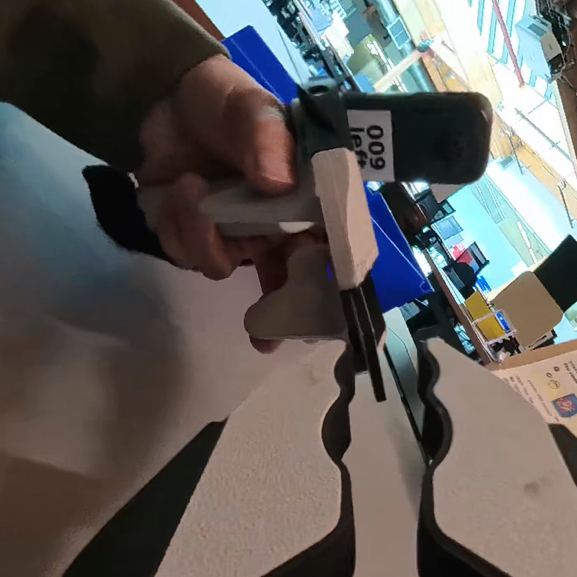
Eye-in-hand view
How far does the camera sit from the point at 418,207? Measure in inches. It's about 144.7 in away.
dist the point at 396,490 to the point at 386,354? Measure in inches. My estimate is 10.7 in.
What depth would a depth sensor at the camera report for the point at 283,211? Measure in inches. The point at 283,211 sits about 6.6 in away.
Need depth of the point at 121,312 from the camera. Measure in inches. It's 10.2 in away.
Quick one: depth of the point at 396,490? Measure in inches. Around 14.6 in.
